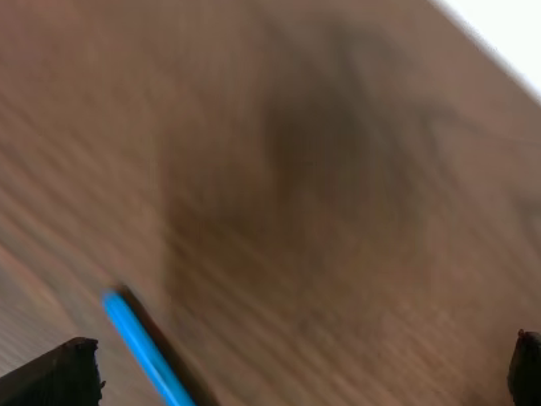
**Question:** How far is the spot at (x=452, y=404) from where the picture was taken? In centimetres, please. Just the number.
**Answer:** 27.0

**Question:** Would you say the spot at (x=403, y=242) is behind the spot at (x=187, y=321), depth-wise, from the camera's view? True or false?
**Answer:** true

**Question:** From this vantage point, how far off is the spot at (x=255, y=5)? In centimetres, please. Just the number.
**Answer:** 28.9

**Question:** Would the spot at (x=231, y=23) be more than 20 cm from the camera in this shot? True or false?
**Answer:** true

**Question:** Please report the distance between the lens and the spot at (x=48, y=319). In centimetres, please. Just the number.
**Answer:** 21.4

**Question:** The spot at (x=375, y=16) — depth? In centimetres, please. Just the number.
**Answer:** 32.0

